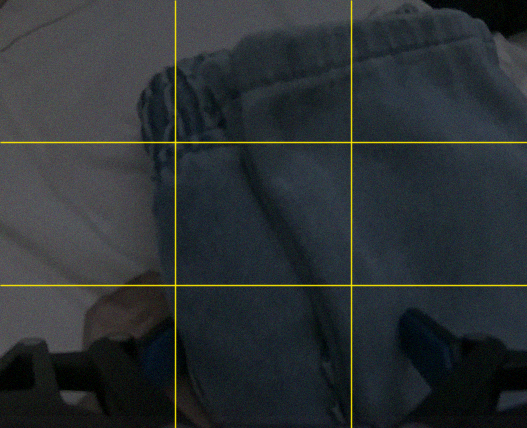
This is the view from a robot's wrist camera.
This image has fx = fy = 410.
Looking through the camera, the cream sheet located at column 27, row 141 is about 15.0 cm away.
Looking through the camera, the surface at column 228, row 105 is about 12.4 cm away.
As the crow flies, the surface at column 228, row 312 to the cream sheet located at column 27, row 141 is 11.3 cm.
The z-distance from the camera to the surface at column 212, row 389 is 12.5 cm.
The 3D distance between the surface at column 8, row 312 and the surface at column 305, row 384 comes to 11.2 cm.
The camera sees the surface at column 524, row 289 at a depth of 18.0 cm.
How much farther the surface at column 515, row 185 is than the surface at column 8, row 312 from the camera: 4.7 cm.
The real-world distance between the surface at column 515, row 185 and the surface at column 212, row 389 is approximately 16.8 cm.
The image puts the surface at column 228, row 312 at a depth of 11.8 cm.
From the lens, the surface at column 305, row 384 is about 12.0 cm away.
